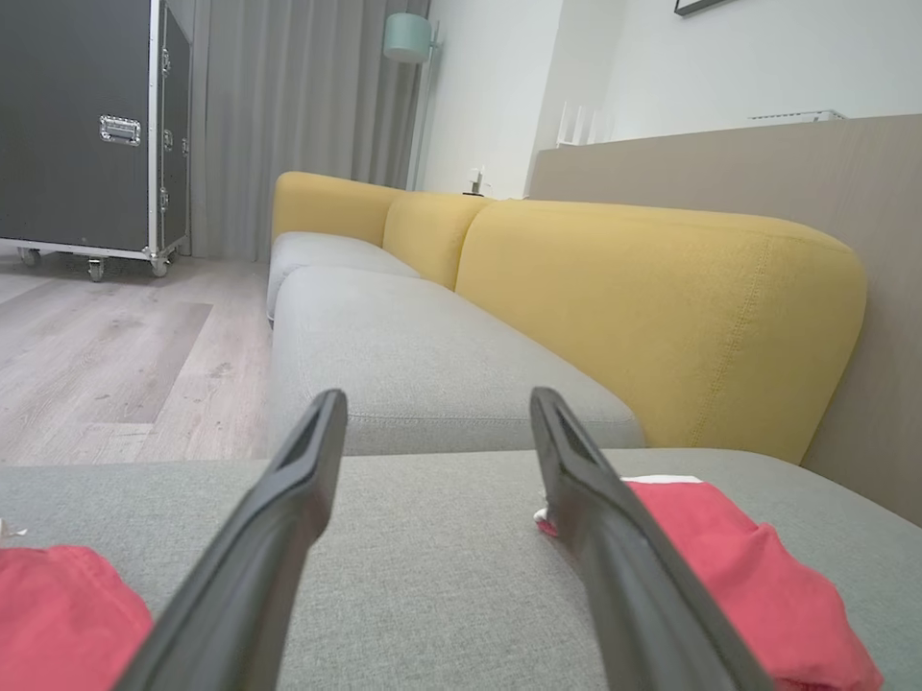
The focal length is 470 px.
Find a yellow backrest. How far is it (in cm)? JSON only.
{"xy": [697, 305], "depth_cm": 74.5}
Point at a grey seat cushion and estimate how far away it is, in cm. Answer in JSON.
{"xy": [381, 337], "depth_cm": 80.9}
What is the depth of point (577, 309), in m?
1.020
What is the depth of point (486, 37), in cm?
231.2
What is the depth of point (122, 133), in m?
2.005
